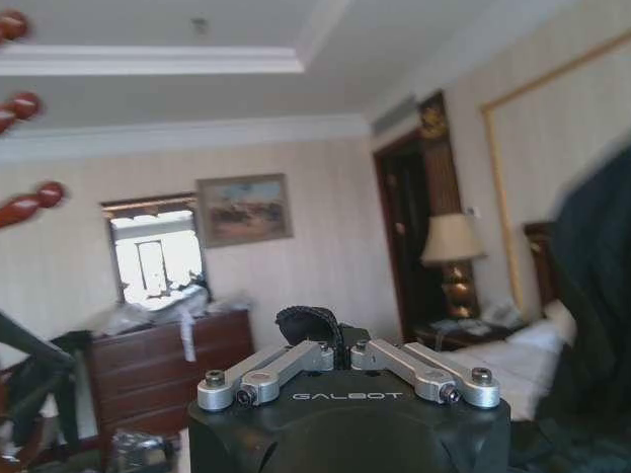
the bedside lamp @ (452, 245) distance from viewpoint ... 2.67 metres
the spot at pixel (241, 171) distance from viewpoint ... 3.67 metres
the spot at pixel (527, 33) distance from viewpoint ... 2.30 metres
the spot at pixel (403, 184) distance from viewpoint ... 4.03 metres
